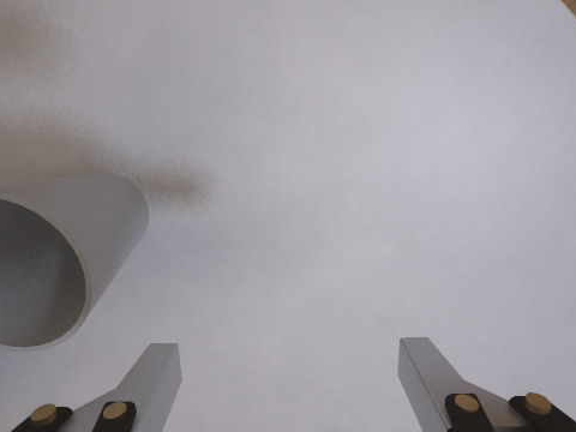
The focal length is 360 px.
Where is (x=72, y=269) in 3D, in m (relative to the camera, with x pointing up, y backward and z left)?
(-0.036, -0.248, 0.147)

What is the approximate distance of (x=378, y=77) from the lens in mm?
244

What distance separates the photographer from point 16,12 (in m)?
0.235

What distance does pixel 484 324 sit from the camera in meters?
0.300

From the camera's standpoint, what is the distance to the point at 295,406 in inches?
12.97

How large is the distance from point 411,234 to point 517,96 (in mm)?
117

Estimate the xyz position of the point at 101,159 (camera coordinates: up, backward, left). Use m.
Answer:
(0.041, -0.263, 0.135)

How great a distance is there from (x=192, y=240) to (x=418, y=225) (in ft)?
0.565

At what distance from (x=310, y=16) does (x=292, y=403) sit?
0.312 metres

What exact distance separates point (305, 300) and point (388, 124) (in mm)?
150

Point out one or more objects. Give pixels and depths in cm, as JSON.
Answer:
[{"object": "cup", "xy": [25, 258], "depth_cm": 22.9}]

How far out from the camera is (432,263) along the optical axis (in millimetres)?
284

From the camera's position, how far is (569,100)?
0.246 m

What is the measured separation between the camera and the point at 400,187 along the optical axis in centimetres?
26.6

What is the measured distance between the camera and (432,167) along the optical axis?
0.858ft
